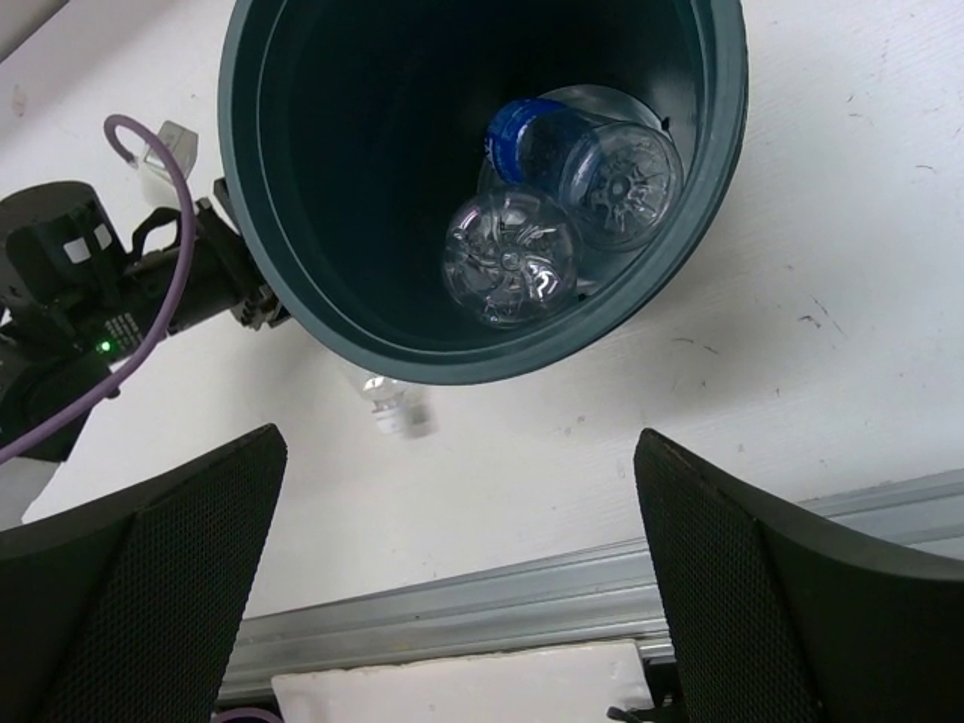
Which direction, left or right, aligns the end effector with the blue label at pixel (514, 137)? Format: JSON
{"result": "right"}
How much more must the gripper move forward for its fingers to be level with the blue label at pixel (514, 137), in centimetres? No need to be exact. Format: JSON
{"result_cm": 26}
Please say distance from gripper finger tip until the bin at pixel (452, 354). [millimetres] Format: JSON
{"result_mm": 112}
